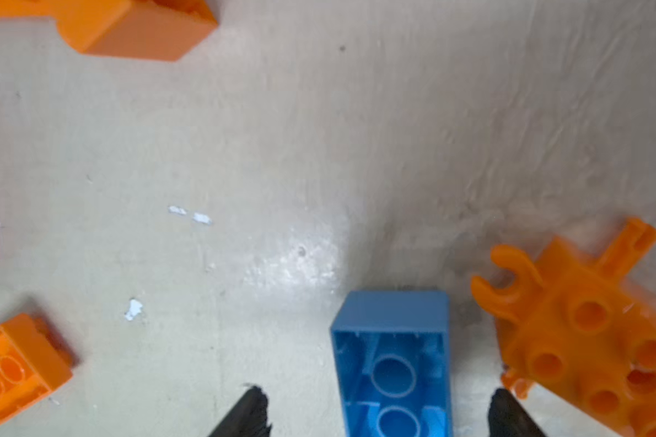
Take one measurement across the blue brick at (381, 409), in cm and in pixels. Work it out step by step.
Physical size ≈ 3.0 cm
Edge pixels: (343, 411), (450, 406)
Apparent size = √((450 − 343)² + (411 − 406)²) = 107 px
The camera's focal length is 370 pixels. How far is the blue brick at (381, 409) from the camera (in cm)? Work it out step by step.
Depth = focal length × physical size / apparent size = 370 × 3.0 / 107 = 10.4 cm
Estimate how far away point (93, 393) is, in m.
0.16
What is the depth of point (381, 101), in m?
0.11
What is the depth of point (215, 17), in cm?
10.9
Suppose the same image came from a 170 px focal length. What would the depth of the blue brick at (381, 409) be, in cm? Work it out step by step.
Depth = focal length × physical size / apparent size = 170 × 3.0 / 107 = 4.8 cm
